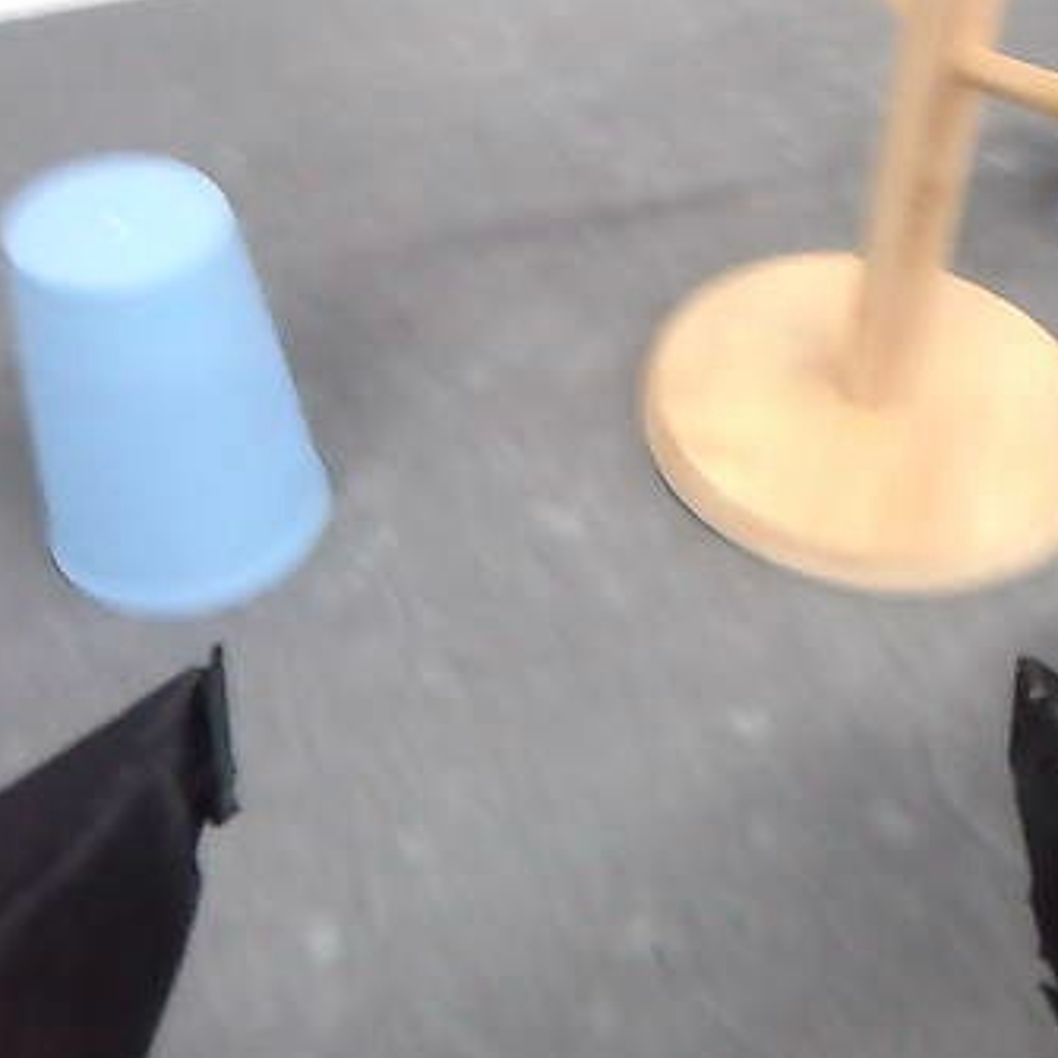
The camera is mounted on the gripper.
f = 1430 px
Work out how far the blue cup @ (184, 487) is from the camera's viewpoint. 39.7cm.
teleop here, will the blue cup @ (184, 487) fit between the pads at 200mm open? Yes.
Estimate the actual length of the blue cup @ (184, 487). 13.1cm.
